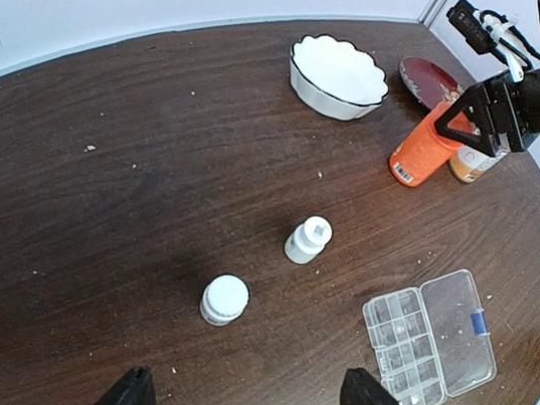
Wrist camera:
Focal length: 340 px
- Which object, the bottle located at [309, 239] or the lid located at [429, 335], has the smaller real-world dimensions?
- the bottle
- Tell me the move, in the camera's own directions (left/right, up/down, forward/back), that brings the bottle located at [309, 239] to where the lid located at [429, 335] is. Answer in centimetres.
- right by 13.9 centimeters, down by 10.5 centimeters, forward by 2.4 centimeters
